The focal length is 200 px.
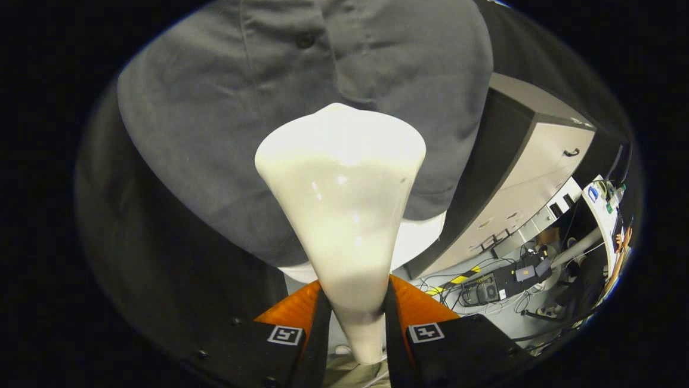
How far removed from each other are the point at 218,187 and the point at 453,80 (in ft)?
1.015

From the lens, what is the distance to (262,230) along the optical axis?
262 millimetres

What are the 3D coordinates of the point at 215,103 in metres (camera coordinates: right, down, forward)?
(-0.124, -0.099, 0.135)

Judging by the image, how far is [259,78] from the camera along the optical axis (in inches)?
5.20

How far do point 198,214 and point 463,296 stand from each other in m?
1.377

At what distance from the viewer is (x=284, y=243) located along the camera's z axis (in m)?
0.294

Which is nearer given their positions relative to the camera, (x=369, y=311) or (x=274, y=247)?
(x=369, y=311)

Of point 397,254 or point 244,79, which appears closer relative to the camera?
point 244,79

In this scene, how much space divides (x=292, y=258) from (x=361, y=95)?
0.317m

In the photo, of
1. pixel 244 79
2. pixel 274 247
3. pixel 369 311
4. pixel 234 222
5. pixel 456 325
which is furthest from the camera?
pixel 274 247

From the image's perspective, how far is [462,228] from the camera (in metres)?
0.390

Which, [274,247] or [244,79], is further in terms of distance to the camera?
[274,247]

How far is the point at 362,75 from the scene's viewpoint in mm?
150

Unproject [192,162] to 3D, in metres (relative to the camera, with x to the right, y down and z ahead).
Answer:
(-0.170, -0.043, 0.167)

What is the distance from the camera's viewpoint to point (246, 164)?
0.191 metres

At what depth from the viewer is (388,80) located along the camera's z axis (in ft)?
0.520

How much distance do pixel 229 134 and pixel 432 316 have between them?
23.2 centimetres

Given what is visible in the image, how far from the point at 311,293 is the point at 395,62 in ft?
0.779

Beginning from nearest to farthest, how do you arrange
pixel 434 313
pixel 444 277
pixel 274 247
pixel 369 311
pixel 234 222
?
pixel 434 313 → pixel 369 311 → pixel 234 222 → pixel 274 247 → pixel 444 277

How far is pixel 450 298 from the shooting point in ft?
3.136

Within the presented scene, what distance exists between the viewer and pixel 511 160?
0.662ft

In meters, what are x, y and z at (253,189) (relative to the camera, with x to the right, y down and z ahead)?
(-0.109, -0.007, 0.215)

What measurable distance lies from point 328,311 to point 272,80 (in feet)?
0.683
